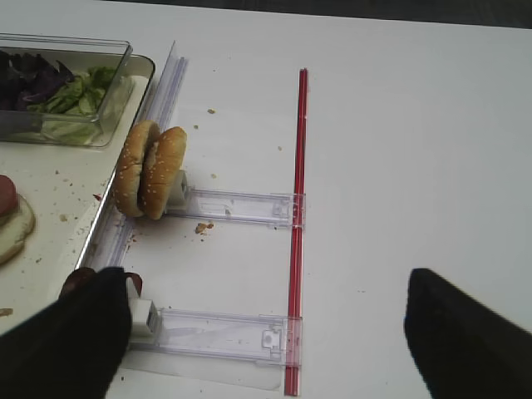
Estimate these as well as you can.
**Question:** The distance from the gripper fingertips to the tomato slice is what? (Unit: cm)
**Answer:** 36.2 cm

